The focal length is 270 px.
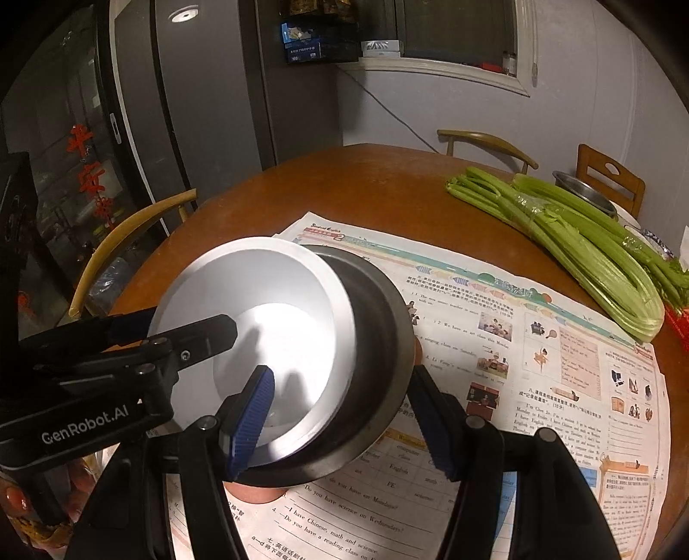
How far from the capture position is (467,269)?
0.850 feet

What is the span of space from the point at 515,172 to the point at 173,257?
1.378 meters

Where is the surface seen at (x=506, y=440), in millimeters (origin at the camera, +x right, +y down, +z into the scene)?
(54, 46, 65)

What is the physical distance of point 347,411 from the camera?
0.108m

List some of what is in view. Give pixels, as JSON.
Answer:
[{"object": "steel basin", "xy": [586, 195]}]

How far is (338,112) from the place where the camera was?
109.8 cm

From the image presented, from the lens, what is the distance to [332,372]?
9.8 cm

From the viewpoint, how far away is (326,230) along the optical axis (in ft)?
1.049

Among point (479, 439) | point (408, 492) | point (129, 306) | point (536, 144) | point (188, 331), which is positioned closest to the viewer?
point (479, 439)

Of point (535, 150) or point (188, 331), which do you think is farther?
point (535, 150)

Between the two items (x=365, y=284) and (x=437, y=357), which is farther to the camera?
(x=437, y=357)

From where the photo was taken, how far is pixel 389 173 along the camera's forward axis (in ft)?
1.481

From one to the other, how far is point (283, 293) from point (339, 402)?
0.241ft

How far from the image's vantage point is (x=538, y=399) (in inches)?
6.14

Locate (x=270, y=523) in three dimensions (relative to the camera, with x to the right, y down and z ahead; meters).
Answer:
(-0.044, 0.139, 0.117)

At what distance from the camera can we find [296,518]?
12.0 cm

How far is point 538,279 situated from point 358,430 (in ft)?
0.913

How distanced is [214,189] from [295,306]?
104.2cm
